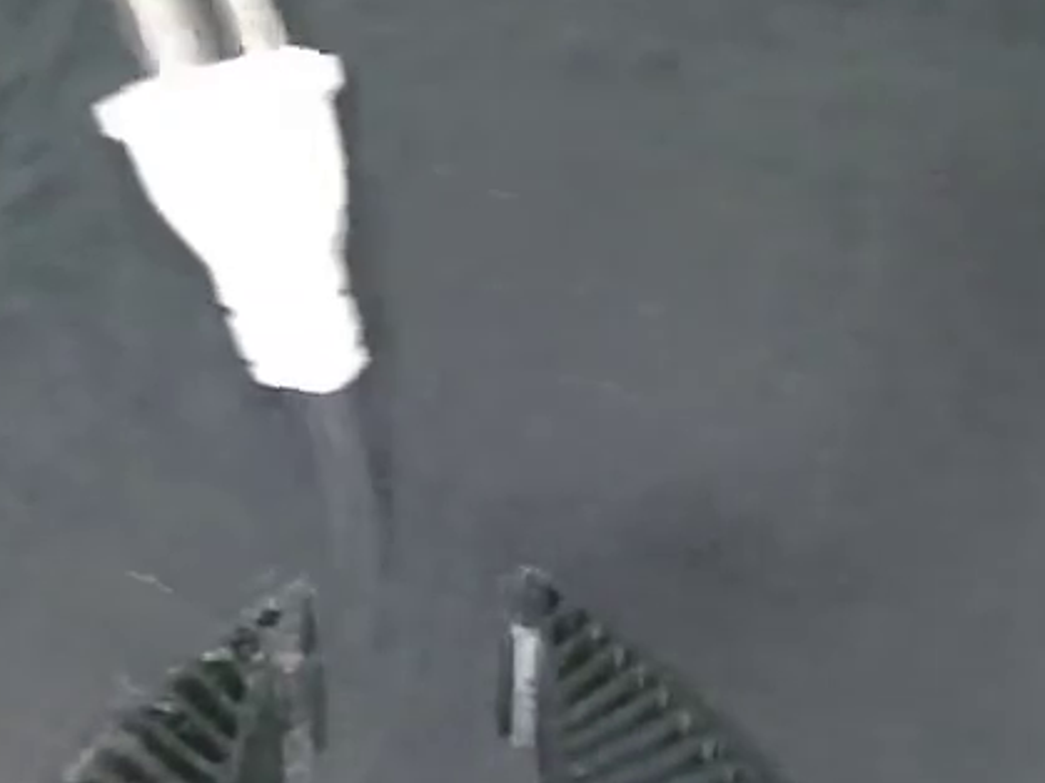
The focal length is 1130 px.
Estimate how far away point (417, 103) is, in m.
0.15
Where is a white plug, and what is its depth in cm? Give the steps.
Location: (230, 140)
Endpoints: (139, 174), (342, 156)
Apparent size = sqrt((342 - 139)**2 + (174 - 156)**2) = 204 px
Actual size ~ 2.6 cm
Depth = focal length * actual size / apparent size = 1130 * 2.6 / 204 = 14.4 cm
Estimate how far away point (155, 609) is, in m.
0.17
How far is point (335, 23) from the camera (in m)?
0.14
